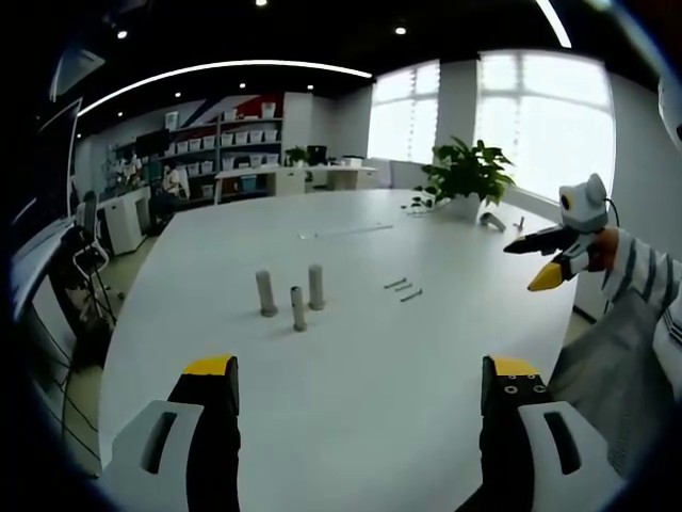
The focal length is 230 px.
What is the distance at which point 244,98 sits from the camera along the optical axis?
379.8 centimetres

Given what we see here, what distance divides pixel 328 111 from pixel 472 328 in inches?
241.03

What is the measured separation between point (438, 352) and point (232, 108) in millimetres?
5849

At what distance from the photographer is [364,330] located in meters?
0.296

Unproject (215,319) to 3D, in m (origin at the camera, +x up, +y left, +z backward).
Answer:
(-0.084, 0.206, -0.279)

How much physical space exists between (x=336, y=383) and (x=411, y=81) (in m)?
4.127

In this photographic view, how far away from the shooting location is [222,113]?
3445 mm

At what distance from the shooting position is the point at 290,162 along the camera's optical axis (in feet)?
10.493

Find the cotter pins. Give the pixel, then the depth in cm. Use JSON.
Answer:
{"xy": [403, 286], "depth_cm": 39.9}

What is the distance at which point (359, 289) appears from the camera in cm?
38.2

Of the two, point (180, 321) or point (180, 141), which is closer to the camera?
point (180, 321)

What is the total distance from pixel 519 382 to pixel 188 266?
553 mm

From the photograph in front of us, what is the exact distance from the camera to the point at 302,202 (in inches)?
36.51

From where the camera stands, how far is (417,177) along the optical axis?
1.762 m

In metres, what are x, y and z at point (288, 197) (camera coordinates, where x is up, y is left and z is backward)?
(0.301, 0.319, -1.005)

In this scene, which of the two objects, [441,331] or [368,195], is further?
[368,195]

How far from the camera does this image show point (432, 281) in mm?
420

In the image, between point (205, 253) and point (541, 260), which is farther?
point (541, 260)
